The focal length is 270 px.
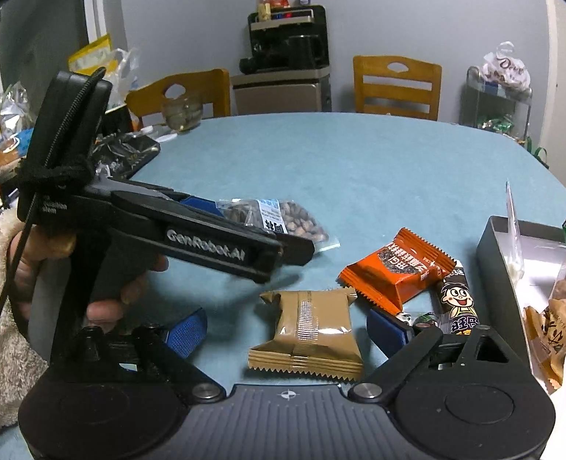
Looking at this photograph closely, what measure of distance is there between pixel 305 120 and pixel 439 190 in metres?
0.34

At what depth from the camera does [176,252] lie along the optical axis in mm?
118

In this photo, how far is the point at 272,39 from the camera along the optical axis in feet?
3.58

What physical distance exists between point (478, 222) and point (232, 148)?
0.39 metres

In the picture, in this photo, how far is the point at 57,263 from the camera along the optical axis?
0.12 m

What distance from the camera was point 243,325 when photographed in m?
0.17

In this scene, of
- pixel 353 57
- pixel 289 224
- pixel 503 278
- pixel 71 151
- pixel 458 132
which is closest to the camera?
pixel 71 151

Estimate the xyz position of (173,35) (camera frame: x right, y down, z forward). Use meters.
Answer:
(-0.594, -1.065, 1.114)

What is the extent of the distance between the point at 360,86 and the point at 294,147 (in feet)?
2.99

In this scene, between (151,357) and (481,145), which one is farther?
(481,145)

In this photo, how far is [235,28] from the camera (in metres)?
1.15

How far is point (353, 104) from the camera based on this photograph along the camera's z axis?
1290 millimetres

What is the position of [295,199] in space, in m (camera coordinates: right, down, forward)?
(0.013, -0.033, 0.292)

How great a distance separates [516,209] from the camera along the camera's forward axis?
23.7 cm

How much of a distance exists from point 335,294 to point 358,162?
24.8cm

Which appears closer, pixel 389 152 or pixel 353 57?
pixel 389 152

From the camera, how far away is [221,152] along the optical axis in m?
0.45

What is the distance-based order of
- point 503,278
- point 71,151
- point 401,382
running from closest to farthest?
point 401,382 < point 71,151 < point 503,278

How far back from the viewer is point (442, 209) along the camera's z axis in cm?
24.9

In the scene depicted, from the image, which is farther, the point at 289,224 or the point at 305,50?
the point at 305,50

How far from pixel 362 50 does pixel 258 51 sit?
0.51 meters

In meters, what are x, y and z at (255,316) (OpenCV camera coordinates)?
(-0.019, 0.059, 0.181)

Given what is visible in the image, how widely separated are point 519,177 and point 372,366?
393 mm
